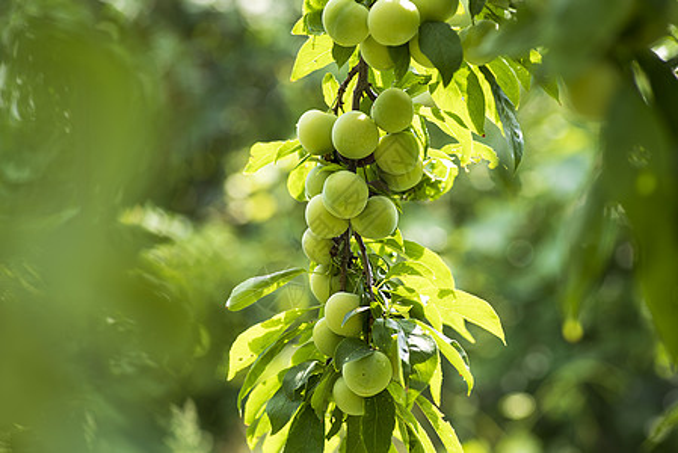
Compute the depth of the plum cluster @ (355, 215) in camera coordinates. Report lengths in mm. Reply in plain English. Answer: In this image, the depth of the plum cluster @ (355, 215) is roughly 763 mm.
farther from camera: the green leaf @ (506, 117) or the point at (44, 352)? Reply in plain English. Answer: Of the green leaf @ (506, 117) and the point at (44, 352), the more distant from the viewpoint is the green leaf @ (506, 117).
I need the actual distance from the green leaf @ (506, 117) to the green plum @ (345, 194), not the on-screen one. Report lengths in mm. Reply in plain English. Answer: The distance from the green leaf @ (506, 117) to the green plum @ (345, 194) is 122 mm.
The green plum @ (345, 194) is how far from the camera, in mm? Reply in plain English. Answer: The distance between the lens and the green plum @ (345, 194) is 747 mm.
How far does the point at (32, 375) lie from the point of view of this shot, in mm? Reply in plain English. Answer: The distance from the camera to the point at (32, 375) is 449 mm.
